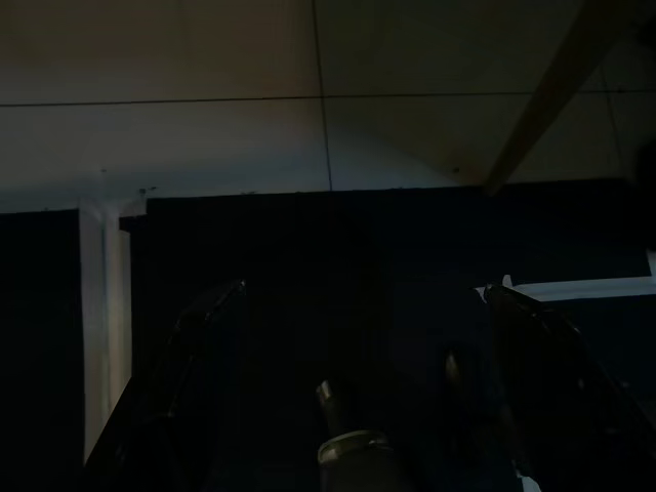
Query: Where along the depth axis is pixel (497, 56), counting from the camera?
Result: 84.7 cm
Query: Where along the depth axis is pixel (278, 62), counting from the camera?
Result: 79.8 cm
Query: Where along the depth axis is pixel (233, 63), counting from the camera?
Result: 79.1 cm
Query: Where along the depth axis is pixel (200, 366), counting from the camera?
Result: 7.5 cm
Query: Where along the depth axis is pixel (384, 78), counting from the camera?
Result: 81.5 cm
Query: Where along the depth axis is pixel (97, 396), counting from the camera?
Result: 60.0 cm
Query: How much distance separates the camera from pixel (110, 29)?
Result: 79.6 cm
Query: Could you work out the distance between pixel (233, 63) and pixel (97, 396)?
Result: 61.6 cm
